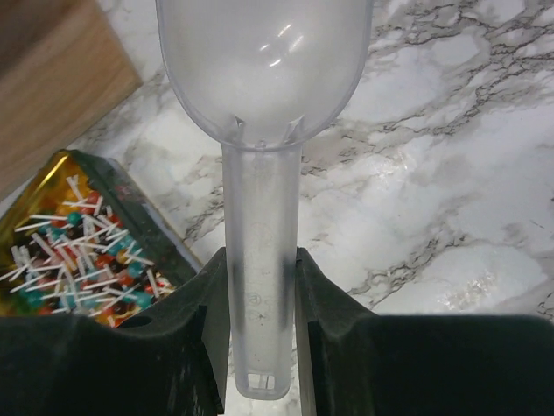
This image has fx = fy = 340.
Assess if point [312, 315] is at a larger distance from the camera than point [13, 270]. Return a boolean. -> False
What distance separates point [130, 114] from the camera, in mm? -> Estimated at 337 mm.
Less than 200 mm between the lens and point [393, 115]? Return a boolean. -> False
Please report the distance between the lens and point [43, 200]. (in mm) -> Estimated at 330 mm.
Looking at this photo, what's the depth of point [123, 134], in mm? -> Its depth is about 338 mm.
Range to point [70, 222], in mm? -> About 329 mm from the camera.
